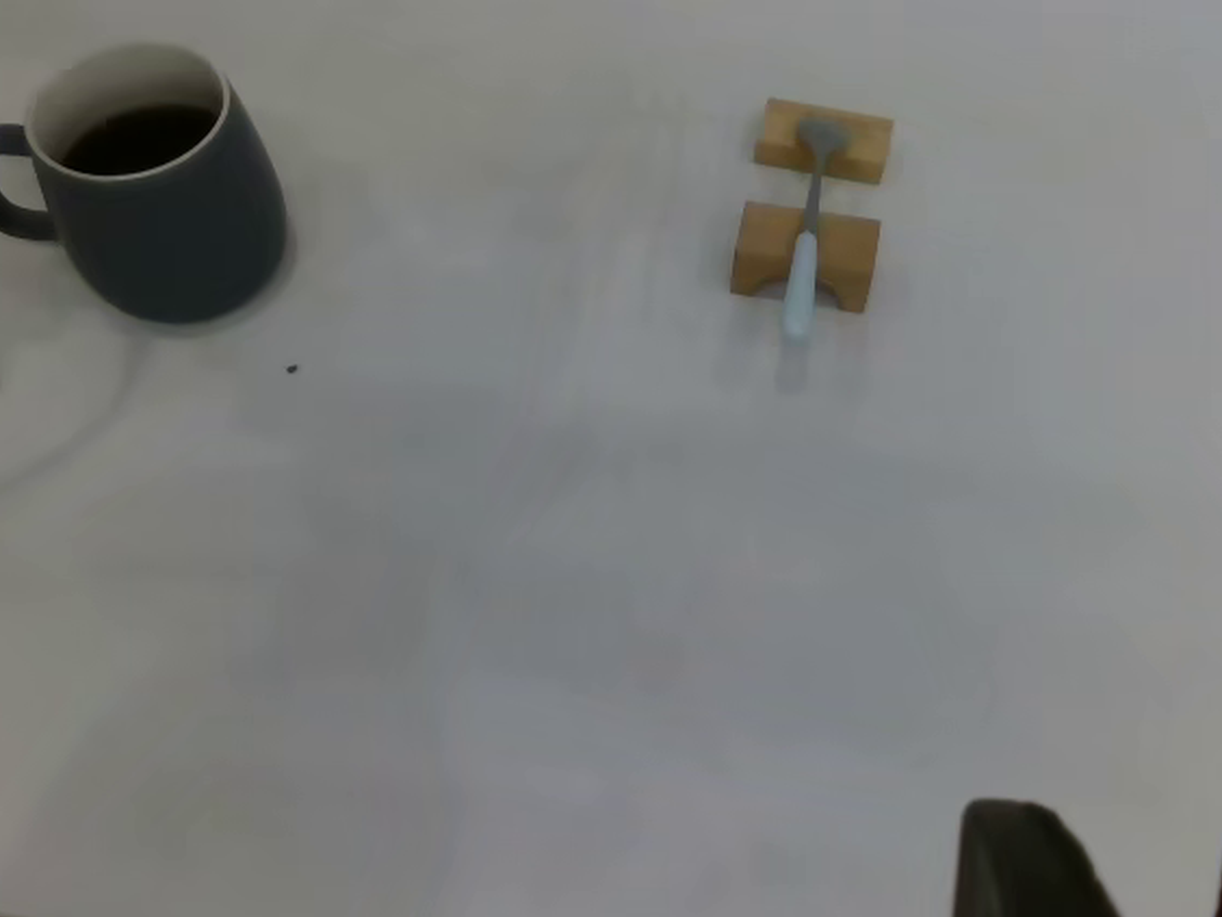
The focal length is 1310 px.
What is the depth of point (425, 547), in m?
0.53
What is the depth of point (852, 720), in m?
0.49
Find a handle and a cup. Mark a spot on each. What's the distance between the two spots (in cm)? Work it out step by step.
Handle: pixel (796, 319), depth ≈ 53.0 cm
Cup: pixel (176, 239), depth ≈ 54.1 cm
Gap across the image ≈ 25.4 cm
Depth gap = 54.1 − 53.0 = 1.1 cm
Total distance = √(gap across the image² + depth gap²) = √(25.4² + 1.1²) = 25.4 cm
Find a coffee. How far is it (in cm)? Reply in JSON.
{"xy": [141, 139], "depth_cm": 57.4}
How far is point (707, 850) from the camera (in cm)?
46.8
